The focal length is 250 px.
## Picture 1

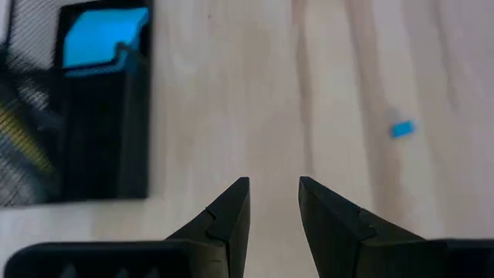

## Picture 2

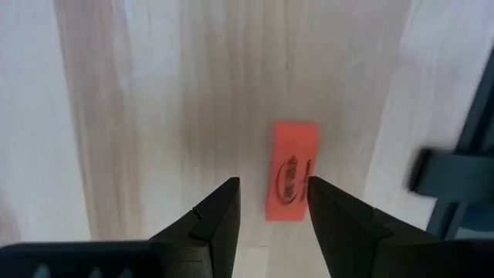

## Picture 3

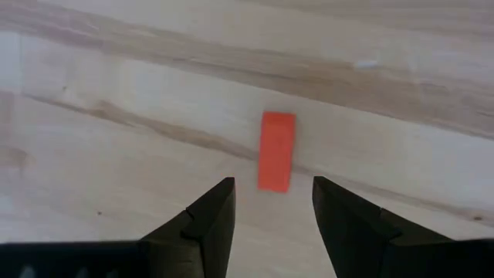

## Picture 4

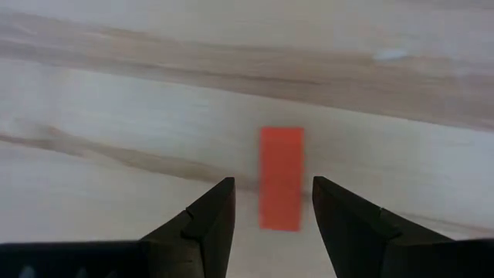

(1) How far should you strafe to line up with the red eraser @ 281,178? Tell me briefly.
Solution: Approximately 0.7cm right.
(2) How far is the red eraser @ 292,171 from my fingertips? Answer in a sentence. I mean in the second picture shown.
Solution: The gap is 2.0cm.
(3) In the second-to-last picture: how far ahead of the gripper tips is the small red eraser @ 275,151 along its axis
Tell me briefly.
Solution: 4.9cm ahead.
